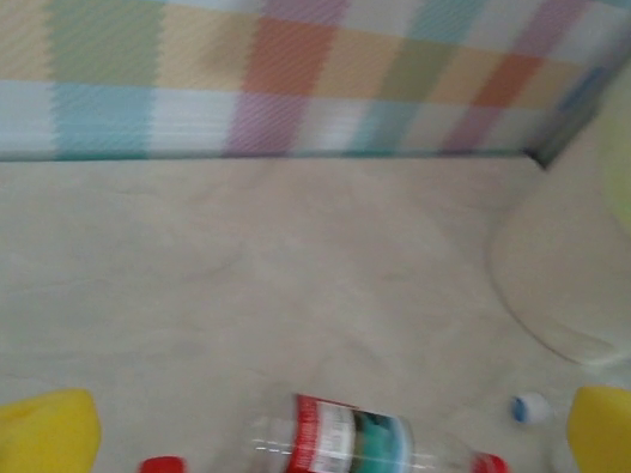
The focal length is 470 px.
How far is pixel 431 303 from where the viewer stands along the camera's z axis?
1.713ft

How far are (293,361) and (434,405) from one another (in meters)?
0.143

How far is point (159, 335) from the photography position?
39.4 cm

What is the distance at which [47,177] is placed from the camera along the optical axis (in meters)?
0.449

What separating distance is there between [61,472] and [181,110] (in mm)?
455

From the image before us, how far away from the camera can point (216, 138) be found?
54.1 centimetres

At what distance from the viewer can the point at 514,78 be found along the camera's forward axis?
66.2cm

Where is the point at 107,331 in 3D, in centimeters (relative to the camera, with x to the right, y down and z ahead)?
(-16.7, 7.6, 38.1)

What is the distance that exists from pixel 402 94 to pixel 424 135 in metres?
0.110

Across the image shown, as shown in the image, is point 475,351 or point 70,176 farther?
point 475,351

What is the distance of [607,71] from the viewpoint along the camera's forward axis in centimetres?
72.4

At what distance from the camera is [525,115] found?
752mm

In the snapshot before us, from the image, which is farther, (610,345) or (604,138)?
(610,345)

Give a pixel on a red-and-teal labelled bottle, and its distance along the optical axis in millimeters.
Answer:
[347,443], 328 millimeters

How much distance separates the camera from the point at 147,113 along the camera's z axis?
47.8 cm

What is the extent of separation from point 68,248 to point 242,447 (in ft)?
0.740

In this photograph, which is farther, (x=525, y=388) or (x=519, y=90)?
(x=519, y=90)

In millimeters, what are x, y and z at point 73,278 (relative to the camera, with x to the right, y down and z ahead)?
(-203, 35, 398)
